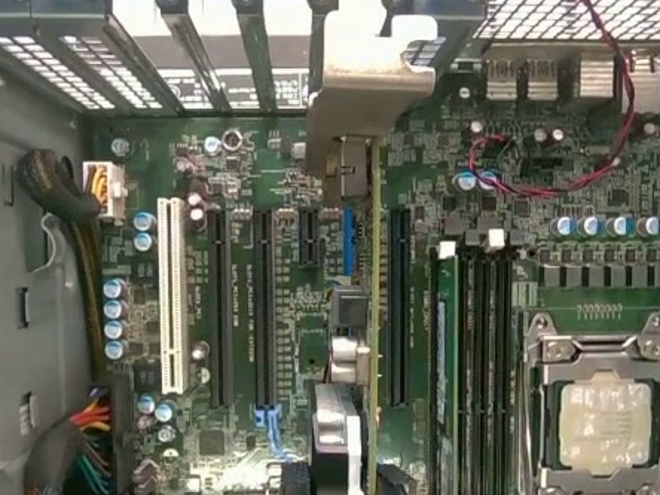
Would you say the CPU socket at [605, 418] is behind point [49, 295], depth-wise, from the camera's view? yep
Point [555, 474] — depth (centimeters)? About 26.7 centimeters from the camera.
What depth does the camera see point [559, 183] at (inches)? 10.9 inches.
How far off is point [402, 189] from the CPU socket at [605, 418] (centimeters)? About 14.2 centimeters.
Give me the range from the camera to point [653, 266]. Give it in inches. I'd estimate 10.7 inches.
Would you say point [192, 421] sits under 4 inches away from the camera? nope
